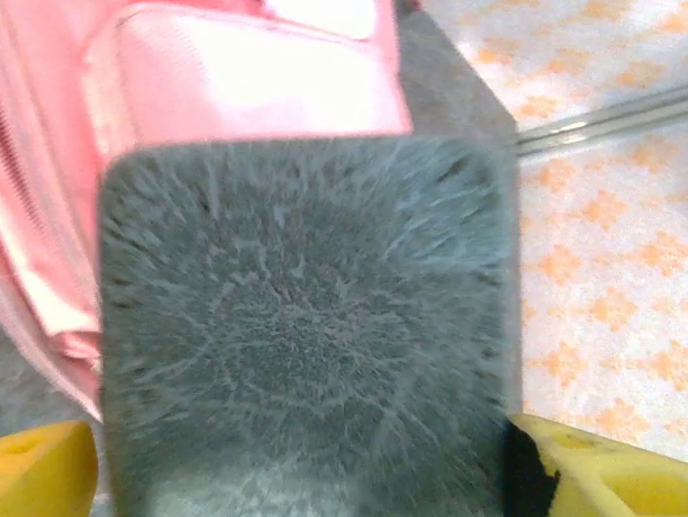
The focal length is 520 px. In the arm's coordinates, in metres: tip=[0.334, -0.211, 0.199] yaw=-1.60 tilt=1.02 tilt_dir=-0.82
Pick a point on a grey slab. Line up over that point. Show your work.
Grey slab: at (304, 356)
Going straight down, the gripper lands at: (291, 444)
Error right in the picture ≈ -0.009 m, ignoring height (the point only appears right of the landing spot because of the viewpoint)
Error up in the picture ≈ 0.016 m
Picture right, in the arm's axes = (cos(yaw), sin(yaw)) = (cos(-1.60), sin(-1.60)) = (-0.029, -1.000)
Picture up, in the arm's axes = (-sin(yaw), cos(yaw)) = (1.000, -0.029)
Move = error right × picture right + error up × picture up = -0.009 × (-0.029, -1.000) + 0.016 × (1.000, -0.029) = (0.016, 0.009) m
New position = tip + move = (0.334, -0.211) + (0.016, 0.009) = (0.350, -0.202) m
Length of the move = √(0.016² + 0.009²) = 0.018 m
Lined up before the move (within 0.02 m)? 0.018 < 0.02, so yes
